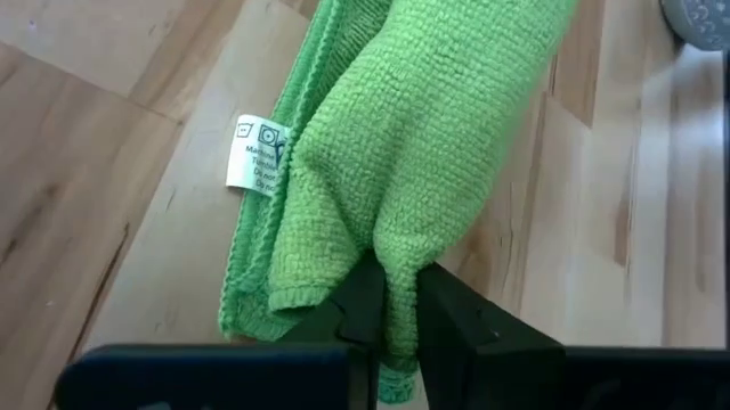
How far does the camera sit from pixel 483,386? Roughly 5.9 centimeters from the viewpoint.
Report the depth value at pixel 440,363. Pixel 440,363 sits about 7.8 centimeters away.
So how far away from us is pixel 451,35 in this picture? Looks like 9.3 centimeters.
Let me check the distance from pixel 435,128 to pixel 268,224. That's roughly 5.2 centimeters.
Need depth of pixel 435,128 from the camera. Its depth is about 9.2 centimeters.
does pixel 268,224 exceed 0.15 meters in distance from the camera No
